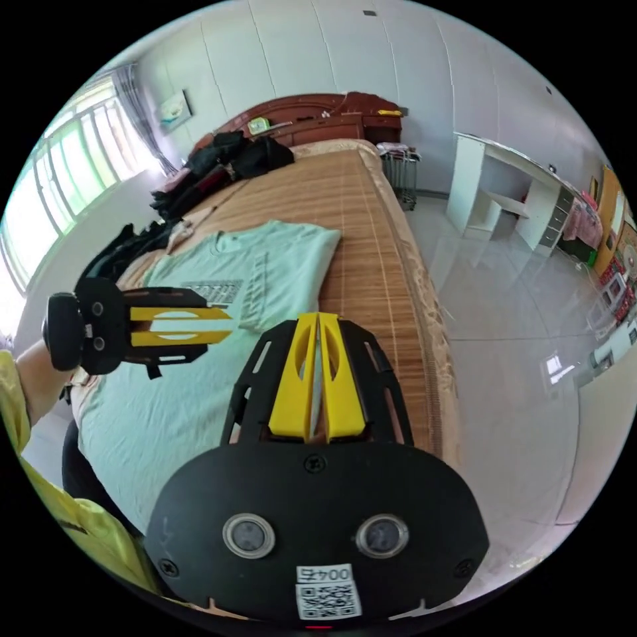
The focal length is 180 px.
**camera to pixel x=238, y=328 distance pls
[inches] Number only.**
10.7

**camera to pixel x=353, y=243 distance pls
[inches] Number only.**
13.3

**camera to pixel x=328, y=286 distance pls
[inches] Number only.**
11.2

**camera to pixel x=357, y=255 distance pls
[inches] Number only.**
12.4

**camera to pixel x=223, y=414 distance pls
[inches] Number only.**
7.9

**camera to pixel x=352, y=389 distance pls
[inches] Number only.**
2.8

